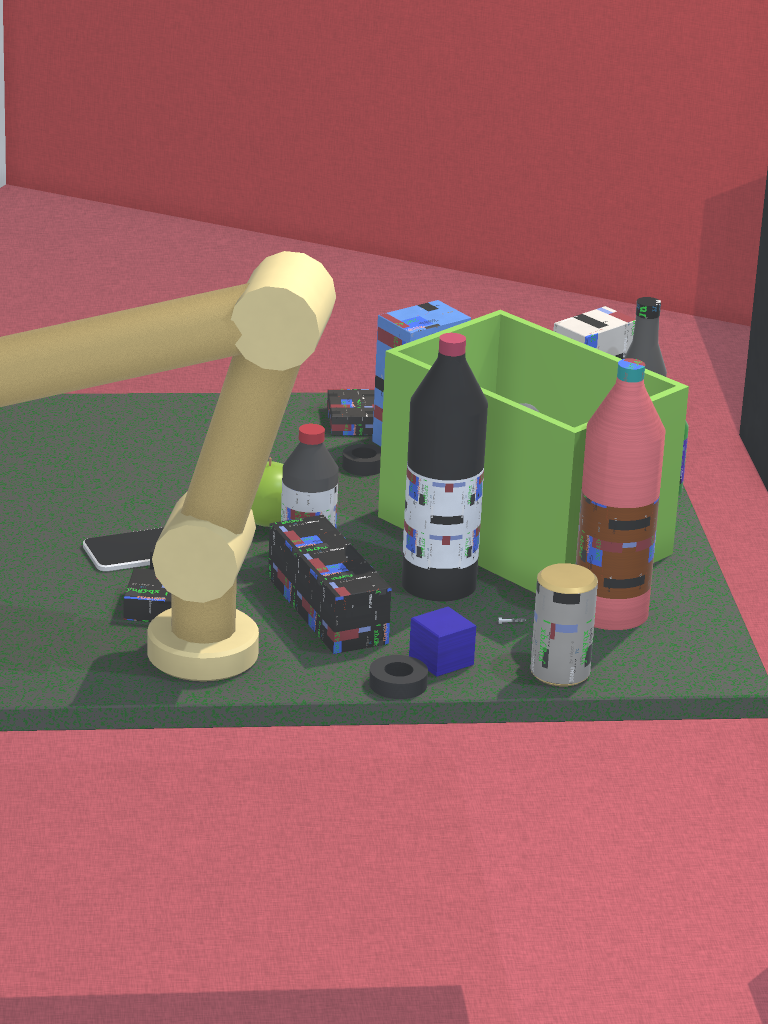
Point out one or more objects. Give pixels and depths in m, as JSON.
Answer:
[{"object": "can", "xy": [563, 624], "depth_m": 3.119}]

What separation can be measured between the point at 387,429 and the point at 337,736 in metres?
1.435

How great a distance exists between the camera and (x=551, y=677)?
3151 millimetres

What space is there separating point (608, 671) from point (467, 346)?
51.2 centimetres

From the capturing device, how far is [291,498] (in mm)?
3351

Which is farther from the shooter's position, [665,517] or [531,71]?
[531,71]

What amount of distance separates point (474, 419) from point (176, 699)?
0.465 meters

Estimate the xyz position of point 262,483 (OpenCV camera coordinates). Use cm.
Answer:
(-14.5, -3.4, 343.1)

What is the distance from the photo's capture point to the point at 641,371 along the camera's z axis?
3171 millimetres

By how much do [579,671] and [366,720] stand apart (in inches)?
9.46

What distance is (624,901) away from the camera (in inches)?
173.30

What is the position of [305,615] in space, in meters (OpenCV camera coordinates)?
(-0.089, 0.117, 3.262)

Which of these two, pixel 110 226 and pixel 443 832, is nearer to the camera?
pixel 443 832

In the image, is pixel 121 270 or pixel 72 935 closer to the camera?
pixel 72 935

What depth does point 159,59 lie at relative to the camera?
678.6 cm

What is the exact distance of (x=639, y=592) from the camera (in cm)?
326.7

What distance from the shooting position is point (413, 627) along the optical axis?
10.428 ft

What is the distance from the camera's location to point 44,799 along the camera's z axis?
15.066 feet
